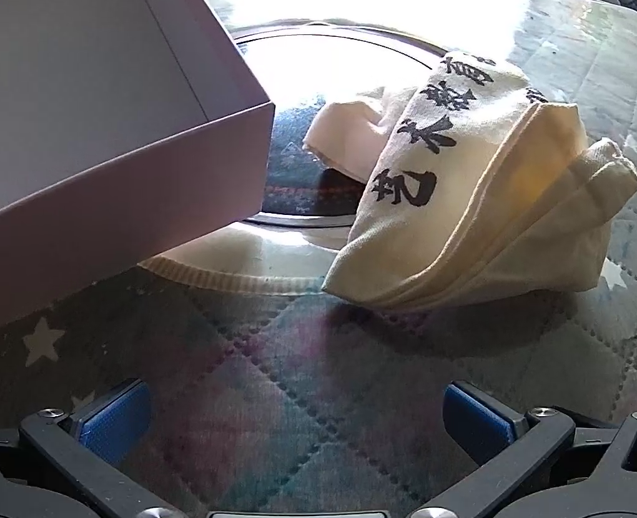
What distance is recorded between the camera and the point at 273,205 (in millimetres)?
259

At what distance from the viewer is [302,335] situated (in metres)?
0.209

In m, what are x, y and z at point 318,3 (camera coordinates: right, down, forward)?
(0.002, -0.269, 0.442)

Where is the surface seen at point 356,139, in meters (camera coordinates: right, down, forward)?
(0.021, -0.066, 0.251)

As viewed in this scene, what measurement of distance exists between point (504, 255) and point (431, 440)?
0.082m

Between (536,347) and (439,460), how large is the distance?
7.5 centimetres

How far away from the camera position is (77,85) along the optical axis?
257mm

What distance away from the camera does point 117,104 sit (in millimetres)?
257

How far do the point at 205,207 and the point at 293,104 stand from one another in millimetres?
151

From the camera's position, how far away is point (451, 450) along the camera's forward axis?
177 millimetres

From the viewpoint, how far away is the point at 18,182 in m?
0.227

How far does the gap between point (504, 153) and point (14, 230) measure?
19.3cm

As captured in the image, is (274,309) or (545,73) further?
(545,73)

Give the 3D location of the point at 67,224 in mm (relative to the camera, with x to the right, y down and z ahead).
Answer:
(-95, -14, 160)

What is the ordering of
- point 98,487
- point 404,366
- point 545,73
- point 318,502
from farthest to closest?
point 545,73 > point 404,366 > point 318,502 > point 98,487

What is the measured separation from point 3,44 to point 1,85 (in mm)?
44

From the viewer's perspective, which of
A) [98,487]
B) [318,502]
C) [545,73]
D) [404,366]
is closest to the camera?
[98,487]

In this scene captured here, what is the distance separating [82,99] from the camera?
0.254m

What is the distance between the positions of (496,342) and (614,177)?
9.3cm

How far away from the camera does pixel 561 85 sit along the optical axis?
14.36 inches

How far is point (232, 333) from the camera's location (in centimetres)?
20.9

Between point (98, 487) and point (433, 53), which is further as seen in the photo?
point (433, 53)
